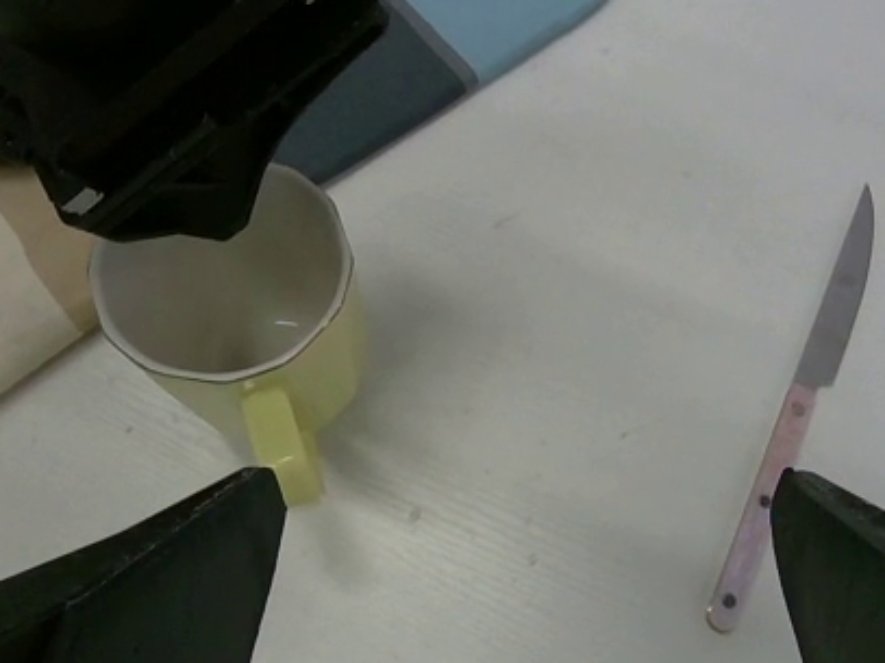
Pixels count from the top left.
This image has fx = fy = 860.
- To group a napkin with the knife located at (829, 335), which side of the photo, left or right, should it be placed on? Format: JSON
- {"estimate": "right"}
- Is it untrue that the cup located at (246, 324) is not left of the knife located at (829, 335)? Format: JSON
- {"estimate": "yes"}
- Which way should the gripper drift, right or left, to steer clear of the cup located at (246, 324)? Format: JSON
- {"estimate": "right"}
